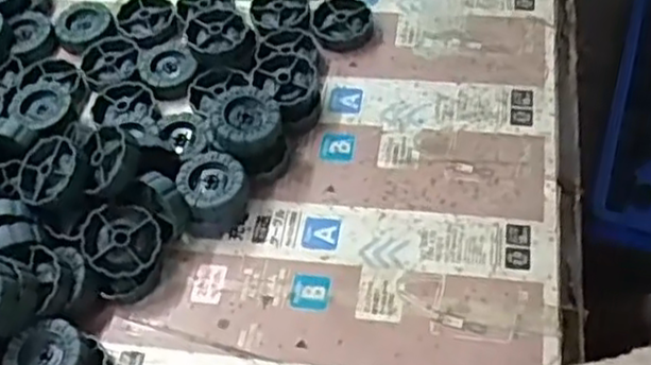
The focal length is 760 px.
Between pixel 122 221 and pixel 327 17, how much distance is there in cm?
19.1

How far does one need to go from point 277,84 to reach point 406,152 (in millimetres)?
86

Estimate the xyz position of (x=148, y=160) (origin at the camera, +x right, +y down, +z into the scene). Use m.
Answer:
(-0.095, -0.012, 0.411)

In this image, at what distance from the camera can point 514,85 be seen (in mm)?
457

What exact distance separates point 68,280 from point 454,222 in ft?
0.67

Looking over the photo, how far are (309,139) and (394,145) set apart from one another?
0.167ft

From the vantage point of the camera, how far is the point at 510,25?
1.577ft

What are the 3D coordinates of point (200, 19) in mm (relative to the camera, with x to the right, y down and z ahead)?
(-80, -103, 487)

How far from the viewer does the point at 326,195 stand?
1.417 ft

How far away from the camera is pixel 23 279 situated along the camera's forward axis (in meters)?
0.37

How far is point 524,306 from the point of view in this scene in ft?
1.25

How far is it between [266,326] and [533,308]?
0.449 feet

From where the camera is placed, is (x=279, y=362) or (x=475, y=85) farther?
(x=475, y=85)

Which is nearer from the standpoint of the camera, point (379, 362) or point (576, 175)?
point (379, 362)

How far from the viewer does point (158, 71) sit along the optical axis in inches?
19.12

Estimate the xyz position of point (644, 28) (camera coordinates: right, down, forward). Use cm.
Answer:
(47.8, -23.1, 113.9)

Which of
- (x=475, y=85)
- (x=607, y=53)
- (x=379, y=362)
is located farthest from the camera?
(x=607, y=53)

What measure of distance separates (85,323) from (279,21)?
0.23 metres

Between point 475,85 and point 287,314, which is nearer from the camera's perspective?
point 287,314

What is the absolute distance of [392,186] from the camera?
0.43 m

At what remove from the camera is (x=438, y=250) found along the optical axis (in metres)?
0.40

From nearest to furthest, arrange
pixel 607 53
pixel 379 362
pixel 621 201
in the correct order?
pixel 379 362 < pixel 621 201 < pixel 607 53

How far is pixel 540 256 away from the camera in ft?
1.30
